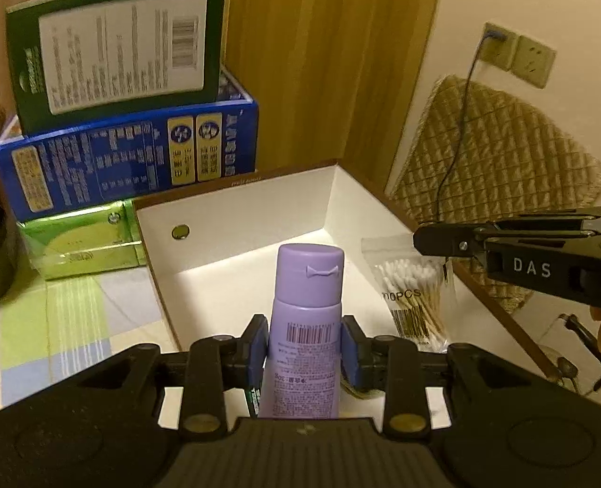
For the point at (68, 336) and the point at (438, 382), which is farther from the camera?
The point at (68, 336)
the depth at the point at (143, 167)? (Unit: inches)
12.9in
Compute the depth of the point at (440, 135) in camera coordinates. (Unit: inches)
27.7in
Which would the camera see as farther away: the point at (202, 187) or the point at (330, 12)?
The point at (330, 12)
